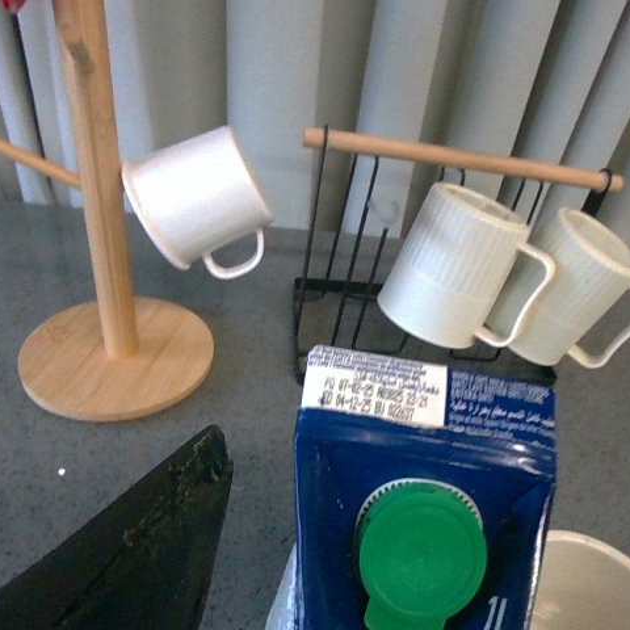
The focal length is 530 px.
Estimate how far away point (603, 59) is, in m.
0.526
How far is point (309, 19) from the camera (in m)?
0.452
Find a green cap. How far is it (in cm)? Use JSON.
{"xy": [420, 553], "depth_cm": 11.8}
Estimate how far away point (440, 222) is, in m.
0.345
